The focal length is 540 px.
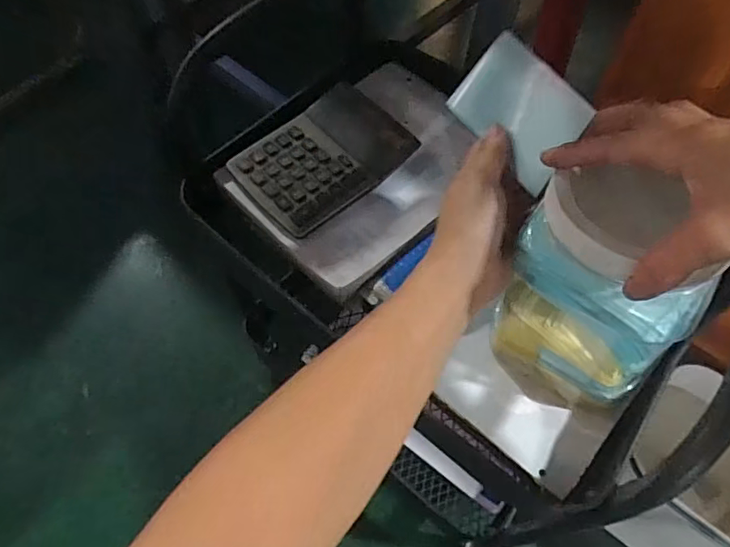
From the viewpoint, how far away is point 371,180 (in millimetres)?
459

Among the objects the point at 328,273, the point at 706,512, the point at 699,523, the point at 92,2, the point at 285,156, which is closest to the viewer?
the point at 328,273

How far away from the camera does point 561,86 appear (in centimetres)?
32.1

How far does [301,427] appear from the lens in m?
0.241

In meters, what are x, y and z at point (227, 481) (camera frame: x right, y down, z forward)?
(-0.056, 0.084, 0.218)

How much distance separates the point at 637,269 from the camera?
26.1 cm

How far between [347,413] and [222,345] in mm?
698

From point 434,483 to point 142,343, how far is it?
1.582 ft

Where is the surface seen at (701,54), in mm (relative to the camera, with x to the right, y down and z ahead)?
(251, -163, 400)

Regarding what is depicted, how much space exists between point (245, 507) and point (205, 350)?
700 mm

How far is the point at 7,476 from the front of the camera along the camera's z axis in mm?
721

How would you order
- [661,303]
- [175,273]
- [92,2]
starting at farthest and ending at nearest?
1. [92,2]
2. [175,273]
3. [661,303]

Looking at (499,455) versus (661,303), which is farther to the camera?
(499,455)

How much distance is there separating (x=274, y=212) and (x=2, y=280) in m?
0.820

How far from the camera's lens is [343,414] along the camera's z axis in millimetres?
251

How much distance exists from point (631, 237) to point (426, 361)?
12.3 centimetres

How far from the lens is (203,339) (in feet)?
2.896

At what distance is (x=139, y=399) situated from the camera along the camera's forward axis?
2.612 ft

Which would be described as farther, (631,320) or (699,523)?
(699,523)

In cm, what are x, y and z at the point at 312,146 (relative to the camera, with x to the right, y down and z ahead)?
(-4.6, -11.2, 47.3)

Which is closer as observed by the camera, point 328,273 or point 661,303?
point 661,303

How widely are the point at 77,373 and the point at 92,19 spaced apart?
79.3cm

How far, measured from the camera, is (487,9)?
504mm
